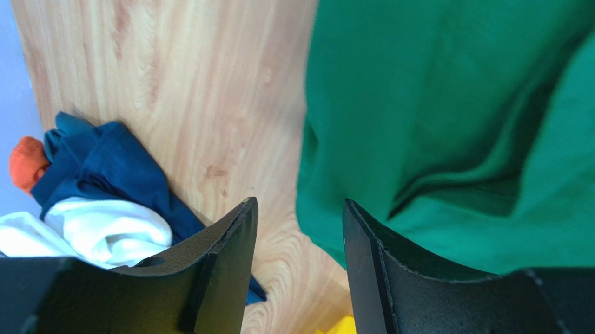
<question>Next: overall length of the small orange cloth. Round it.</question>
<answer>I'd guess 5 centimeters.</answer>
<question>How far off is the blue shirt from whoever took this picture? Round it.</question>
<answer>26 centimeters from the camera.</answer>
